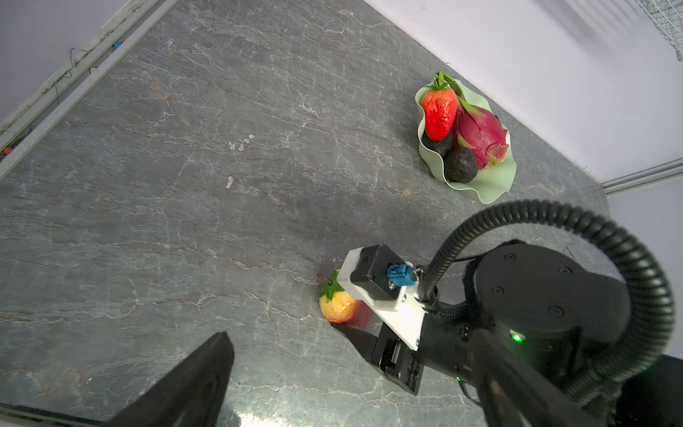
the dragon fruit near (480, 134) sideways correction (centimeters): right: 23.5
the strawberry near (439, 100) alignment move from the gripper's centerline (centimeters): right: 15.4 / up: 6.2
